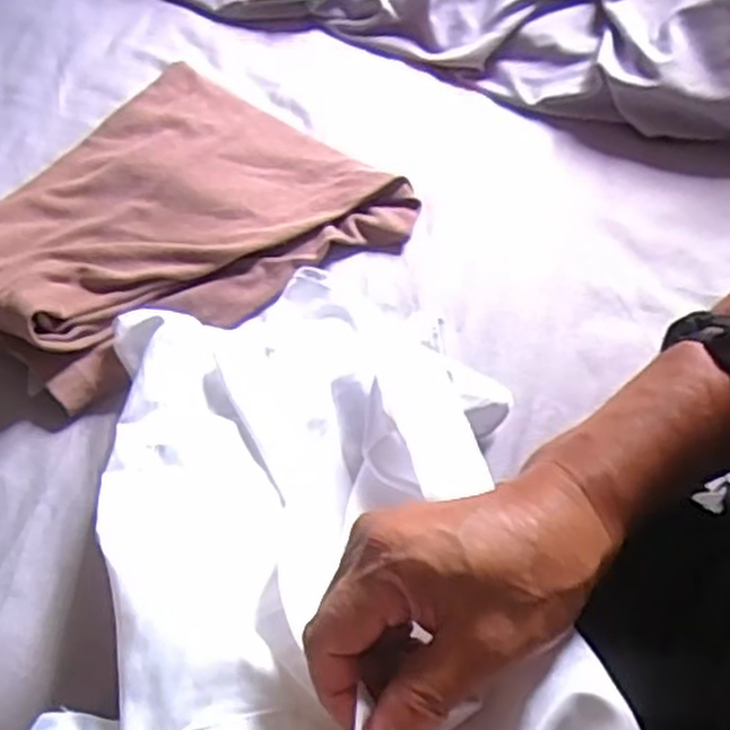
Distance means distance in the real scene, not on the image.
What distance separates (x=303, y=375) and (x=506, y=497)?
25.3 centimetres

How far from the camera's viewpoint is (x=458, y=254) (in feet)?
2.15

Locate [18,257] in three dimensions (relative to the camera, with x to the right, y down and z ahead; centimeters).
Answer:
(-25.2, -7.9, 57.9)

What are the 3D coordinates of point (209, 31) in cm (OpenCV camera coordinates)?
(-14.8, -31.2, 78.5)

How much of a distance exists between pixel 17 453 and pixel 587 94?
1.791 feet

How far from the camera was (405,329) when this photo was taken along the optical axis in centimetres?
58.6

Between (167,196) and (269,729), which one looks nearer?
(269,729)

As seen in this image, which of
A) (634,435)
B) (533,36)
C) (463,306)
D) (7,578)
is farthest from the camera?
(533,36)

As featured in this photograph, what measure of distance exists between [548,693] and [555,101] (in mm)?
561

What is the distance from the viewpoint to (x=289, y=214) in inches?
25.29

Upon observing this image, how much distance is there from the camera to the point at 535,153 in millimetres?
741

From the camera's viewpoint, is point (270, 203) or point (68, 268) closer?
point (68, 268)

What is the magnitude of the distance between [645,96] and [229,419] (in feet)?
1.45

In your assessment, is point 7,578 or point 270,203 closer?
point 7,578

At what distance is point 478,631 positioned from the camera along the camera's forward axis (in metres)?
0.30

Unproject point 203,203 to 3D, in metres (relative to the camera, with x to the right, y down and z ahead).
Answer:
(-0.125, -0.124, 0.634)

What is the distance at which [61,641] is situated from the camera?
470mm

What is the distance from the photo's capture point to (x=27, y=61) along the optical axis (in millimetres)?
745

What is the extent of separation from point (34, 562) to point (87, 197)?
11.46 inches

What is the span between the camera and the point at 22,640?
466mm

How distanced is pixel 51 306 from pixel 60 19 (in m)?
0.39

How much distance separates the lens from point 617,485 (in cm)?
33.4

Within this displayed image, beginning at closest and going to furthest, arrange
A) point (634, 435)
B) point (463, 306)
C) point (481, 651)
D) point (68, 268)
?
1. point (481, 651)
2. point (634, 435)
3. point (68, 268)
4. point (463, 306)
